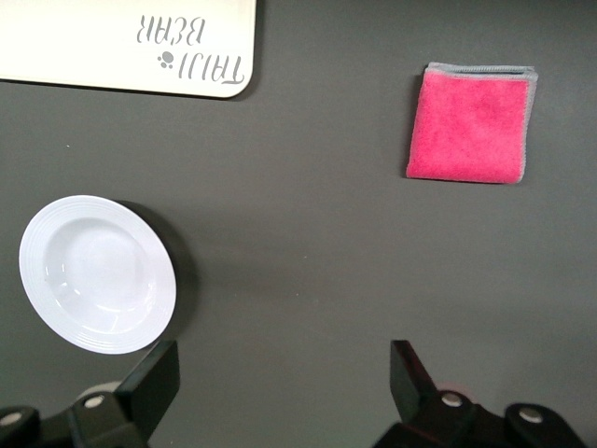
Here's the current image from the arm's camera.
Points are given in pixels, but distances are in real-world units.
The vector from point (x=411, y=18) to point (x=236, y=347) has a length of 46 centimetres.
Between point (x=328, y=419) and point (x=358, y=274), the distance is 22 centimetres.
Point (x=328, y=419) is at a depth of 51 centimetres.
